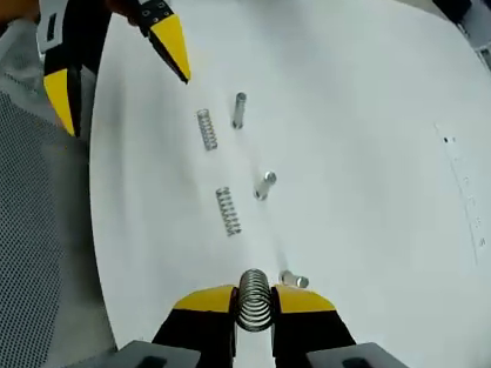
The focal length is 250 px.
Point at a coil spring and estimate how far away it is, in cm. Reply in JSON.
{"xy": [227, 207], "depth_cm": 27.2}
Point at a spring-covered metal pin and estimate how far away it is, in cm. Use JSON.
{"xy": [240, 106], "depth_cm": 26.2}
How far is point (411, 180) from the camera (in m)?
0.315
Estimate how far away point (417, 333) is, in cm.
24.0
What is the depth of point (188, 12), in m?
0.380
